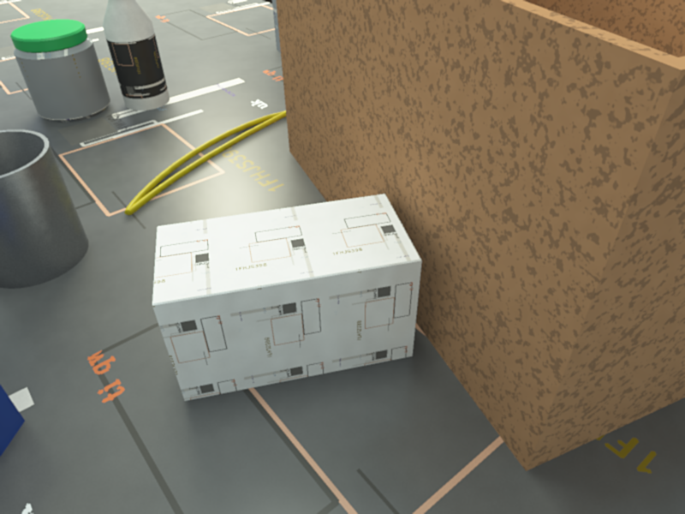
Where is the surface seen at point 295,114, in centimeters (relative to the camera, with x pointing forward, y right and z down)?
(51.8, -4.5, -13.8)

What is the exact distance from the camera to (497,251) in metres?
0.26

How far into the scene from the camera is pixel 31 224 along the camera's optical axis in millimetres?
389

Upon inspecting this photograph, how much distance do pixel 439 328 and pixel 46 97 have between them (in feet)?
1.77

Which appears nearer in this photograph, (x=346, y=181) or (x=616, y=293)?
(x=616, y=293)

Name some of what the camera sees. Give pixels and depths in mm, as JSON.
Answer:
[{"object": "box", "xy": [285, 294], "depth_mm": 294}]

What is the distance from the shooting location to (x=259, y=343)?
0.31 metres

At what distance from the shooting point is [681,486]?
0.929 feet

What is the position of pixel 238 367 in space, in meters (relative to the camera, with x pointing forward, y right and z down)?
(0.322, -0.063, 0.066)

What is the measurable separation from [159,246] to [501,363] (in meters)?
0.20

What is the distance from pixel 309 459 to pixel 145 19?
0.55 metres

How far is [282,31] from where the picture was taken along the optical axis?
48.9 cm

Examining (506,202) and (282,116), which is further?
(282,116)

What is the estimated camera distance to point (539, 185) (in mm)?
220

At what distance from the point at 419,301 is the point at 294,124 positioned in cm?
25.4

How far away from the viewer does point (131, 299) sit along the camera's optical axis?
0.40m

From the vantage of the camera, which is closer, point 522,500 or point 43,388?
point 522,500

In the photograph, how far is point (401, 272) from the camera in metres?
0.30
